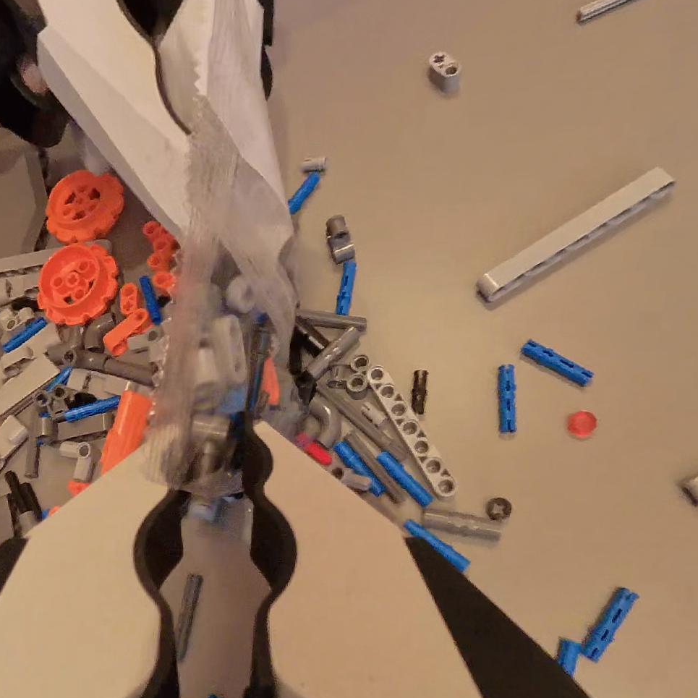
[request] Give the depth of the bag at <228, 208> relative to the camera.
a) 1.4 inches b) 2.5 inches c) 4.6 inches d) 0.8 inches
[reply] c
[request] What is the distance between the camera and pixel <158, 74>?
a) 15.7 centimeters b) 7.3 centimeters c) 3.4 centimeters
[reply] a
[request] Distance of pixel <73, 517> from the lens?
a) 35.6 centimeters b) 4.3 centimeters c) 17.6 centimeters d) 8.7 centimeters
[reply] d
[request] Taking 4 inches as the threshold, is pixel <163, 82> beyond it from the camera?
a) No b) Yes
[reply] b
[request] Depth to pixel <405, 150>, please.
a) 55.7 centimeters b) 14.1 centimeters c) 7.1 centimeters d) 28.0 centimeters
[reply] d
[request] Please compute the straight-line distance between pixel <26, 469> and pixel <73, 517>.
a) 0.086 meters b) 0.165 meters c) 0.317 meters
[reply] b
